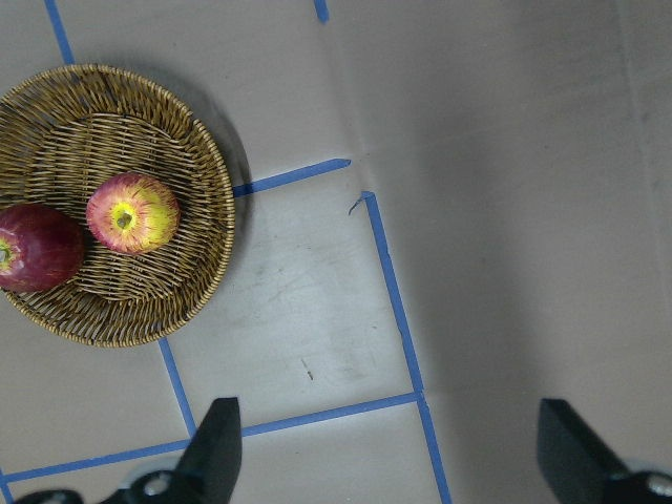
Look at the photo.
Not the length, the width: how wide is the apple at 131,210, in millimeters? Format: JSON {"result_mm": 66}
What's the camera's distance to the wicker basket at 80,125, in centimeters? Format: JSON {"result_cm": 42.1}
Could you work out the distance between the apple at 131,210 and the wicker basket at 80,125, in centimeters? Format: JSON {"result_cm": 10.4}
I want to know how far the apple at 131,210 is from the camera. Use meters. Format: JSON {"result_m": 0.385}
